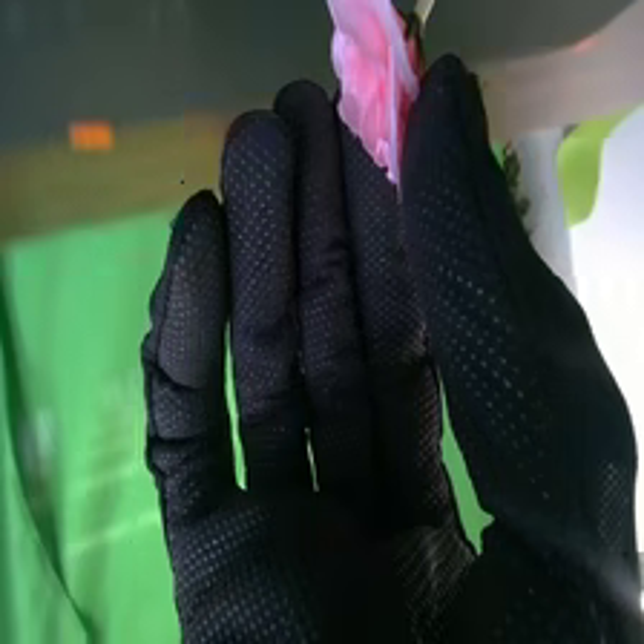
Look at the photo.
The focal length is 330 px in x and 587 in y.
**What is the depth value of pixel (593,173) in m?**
2.363 m.

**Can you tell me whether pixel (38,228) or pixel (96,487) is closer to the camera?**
Pixel (38,228).

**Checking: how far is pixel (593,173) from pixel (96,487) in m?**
3.154 m.

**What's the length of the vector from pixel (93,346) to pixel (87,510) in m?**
0.301 m.

